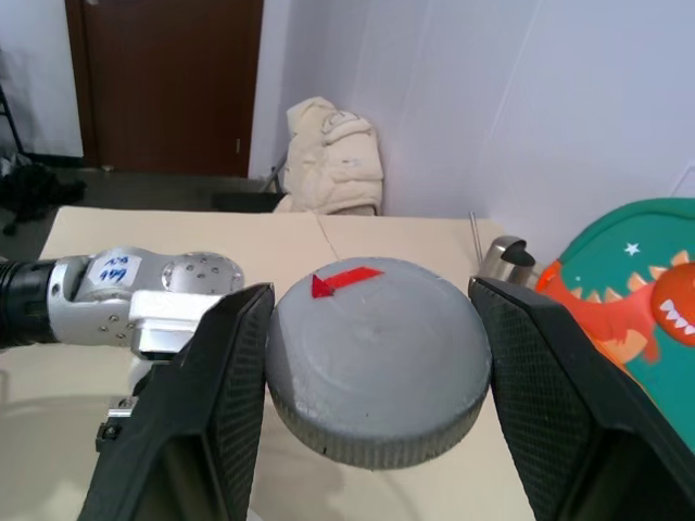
Input: How wide is the grey lid, so I know how far to open the claw?
(A) 0.05 m (B) 0.02 m (C) 0.03 m
Output: (A)
